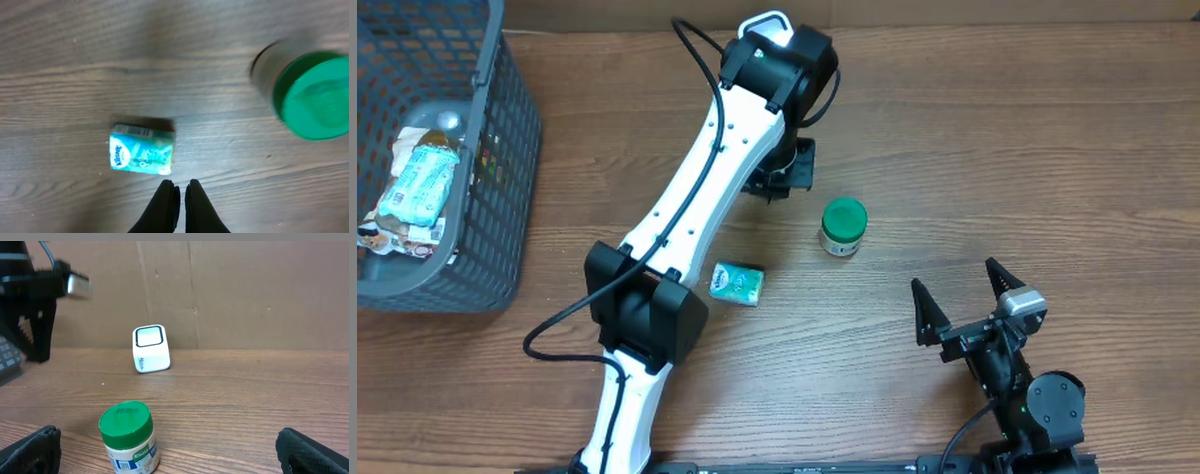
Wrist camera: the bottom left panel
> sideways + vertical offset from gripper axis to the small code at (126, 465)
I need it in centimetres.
The lateral and vertical move bringing the gripper in line with the small code at (126, 465) is 5.9 cm to the left and 15.1 cm down.
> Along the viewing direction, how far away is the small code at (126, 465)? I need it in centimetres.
The distance between the camera and the small code at (126, 465) comes out to 25.7 cm.
